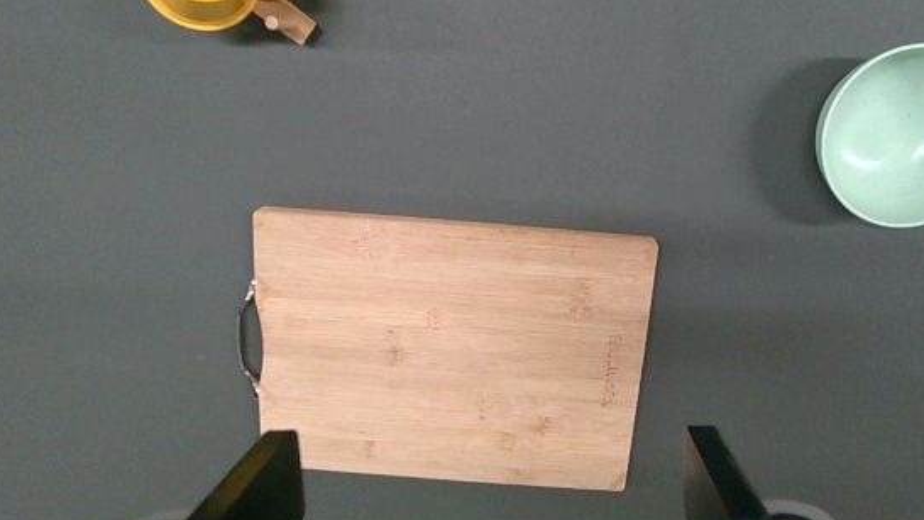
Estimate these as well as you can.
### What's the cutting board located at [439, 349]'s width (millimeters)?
Approximately 323 mm.

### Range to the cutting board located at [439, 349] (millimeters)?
I'd say 558 mm.

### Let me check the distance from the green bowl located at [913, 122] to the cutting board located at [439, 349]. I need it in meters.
It's about 0.425 m.

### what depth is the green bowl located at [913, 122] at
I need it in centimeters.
51.2 cm, roughly.

